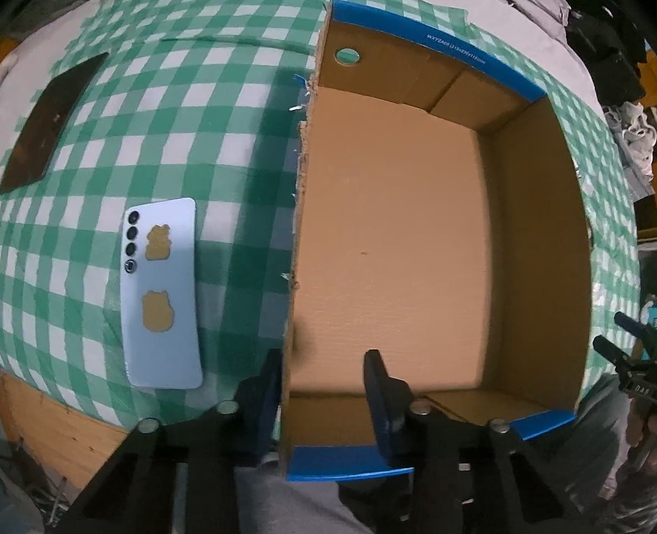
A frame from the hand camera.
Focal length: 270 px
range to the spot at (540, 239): 20.9 centimeters
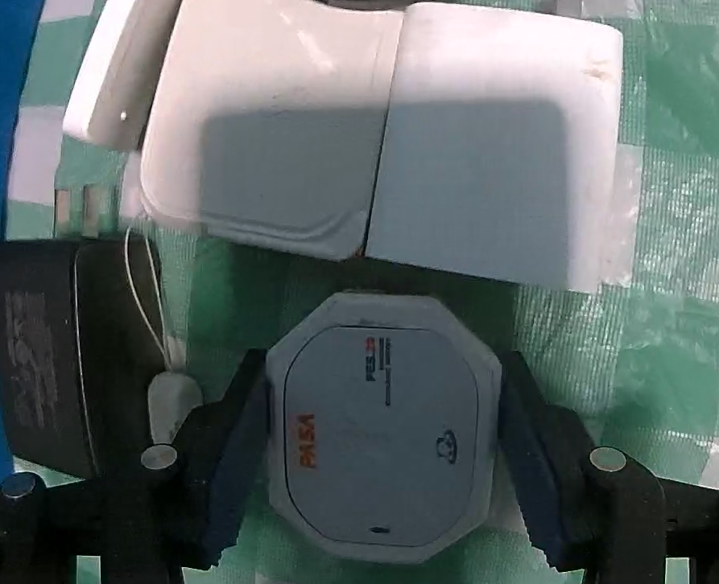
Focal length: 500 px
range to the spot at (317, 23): 9.4 centimeters
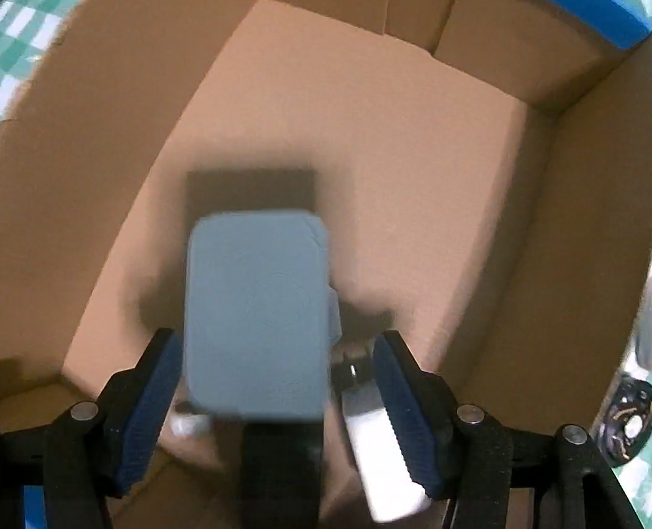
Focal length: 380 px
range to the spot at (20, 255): 13.2 centimeters
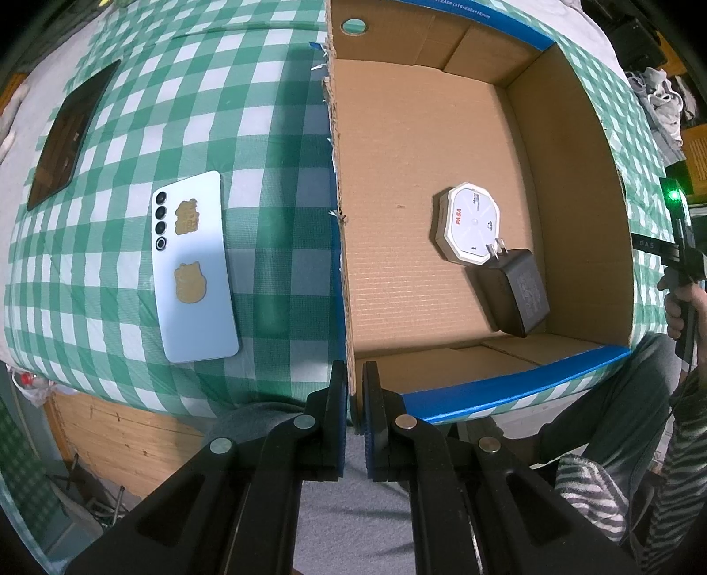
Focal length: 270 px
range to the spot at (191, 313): 19.7 centimeters
